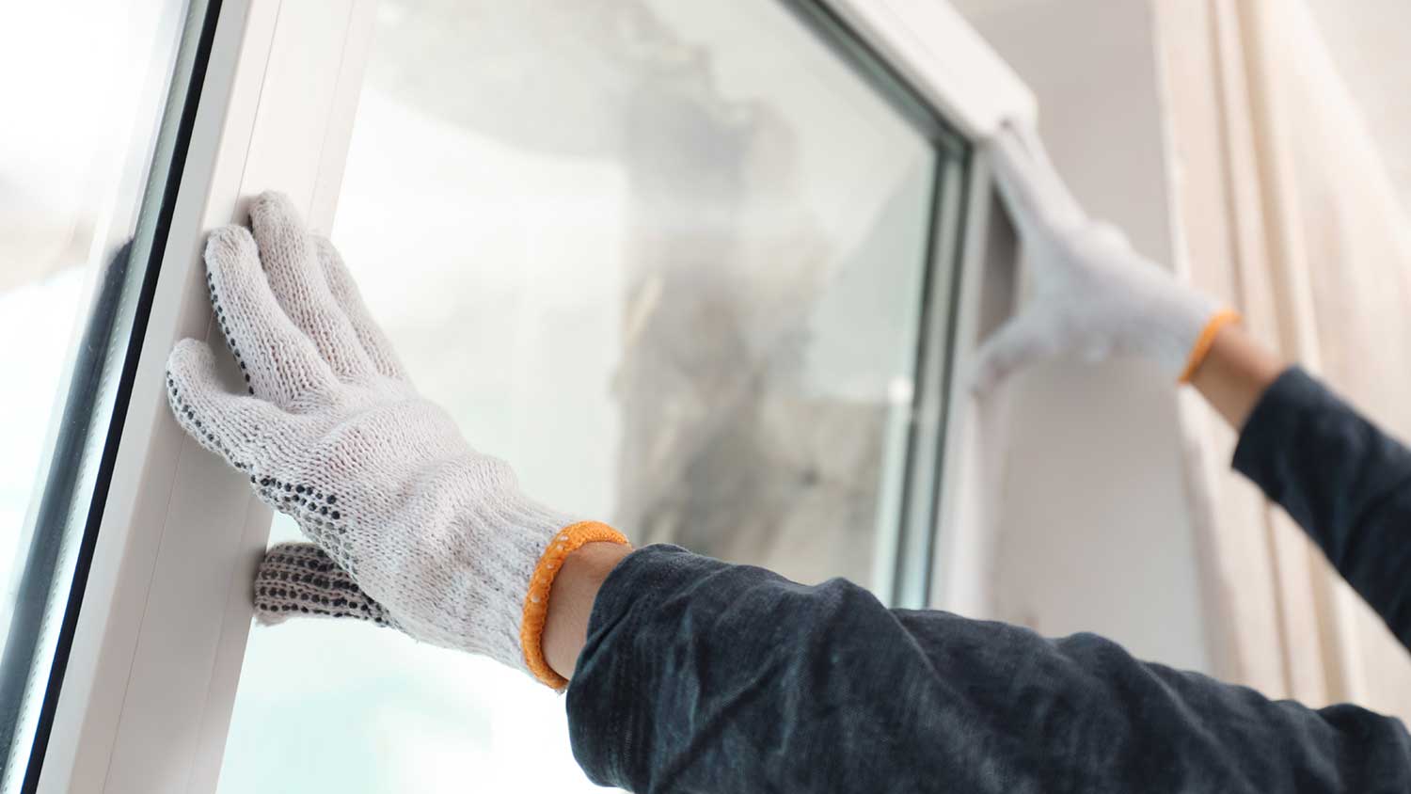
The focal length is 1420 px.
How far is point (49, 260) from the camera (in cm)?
57.1
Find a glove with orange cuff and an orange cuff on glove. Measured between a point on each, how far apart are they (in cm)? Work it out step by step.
Glove with orange cuff: pixel (361, 460), depth ≈ 55.3 cm
Orange cuff on glove: pixel (545, 588), depth ≈ 55.4 cm
Offset across the image ≈ 8.7 cm
Depth offset = 55.4 − 55.3 = 0.1 cm
Straight-line distance = √(offset across the image² + depth offset²) = √(8.7² + 0.1²) = 8.7 cm
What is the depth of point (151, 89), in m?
0.607
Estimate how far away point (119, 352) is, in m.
0.594
